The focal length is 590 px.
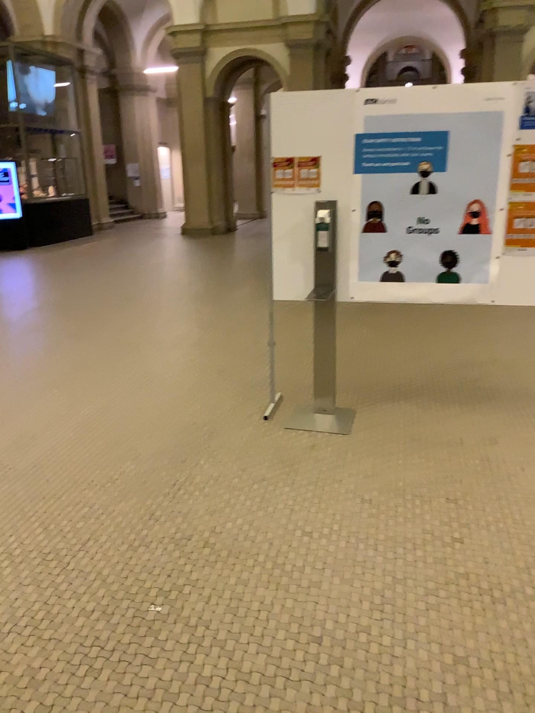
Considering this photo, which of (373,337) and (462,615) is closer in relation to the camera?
(462,615)

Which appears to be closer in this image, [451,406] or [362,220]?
[362,220]

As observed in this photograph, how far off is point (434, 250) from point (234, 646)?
239cm

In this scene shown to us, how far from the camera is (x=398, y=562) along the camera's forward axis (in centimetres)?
235

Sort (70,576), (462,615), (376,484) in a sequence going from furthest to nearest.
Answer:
(376,484) > (70,576) > (462,615)

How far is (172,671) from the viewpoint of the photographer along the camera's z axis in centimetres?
188

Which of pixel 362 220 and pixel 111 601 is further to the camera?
pixel 362 220

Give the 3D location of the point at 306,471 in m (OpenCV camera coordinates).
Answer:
(0.21, 0.64, 3.09)

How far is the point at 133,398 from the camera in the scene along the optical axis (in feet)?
13.4

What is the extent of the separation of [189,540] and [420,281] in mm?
1980

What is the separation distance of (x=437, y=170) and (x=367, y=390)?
1.56 m

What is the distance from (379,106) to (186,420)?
2165 mm

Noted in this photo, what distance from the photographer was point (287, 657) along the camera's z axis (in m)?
1.91

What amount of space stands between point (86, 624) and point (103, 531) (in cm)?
55

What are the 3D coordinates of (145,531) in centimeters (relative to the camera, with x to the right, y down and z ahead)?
(-53, 80, 258)

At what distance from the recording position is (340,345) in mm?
4848

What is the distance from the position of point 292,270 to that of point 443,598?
6.86ft

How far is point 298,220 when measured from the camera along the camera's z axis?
3.54 m

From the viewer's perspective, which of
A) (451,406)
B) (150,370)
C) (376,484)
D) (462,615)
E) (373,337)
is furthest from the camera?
(373,337)

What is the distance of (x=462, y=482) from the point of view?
294cm

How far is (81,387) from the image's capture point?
4.30 meters

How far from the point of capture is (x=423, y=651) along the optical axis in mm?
1917

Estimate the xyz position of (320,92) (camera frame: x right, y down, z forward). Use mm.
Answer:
(306, -1452, 3340)
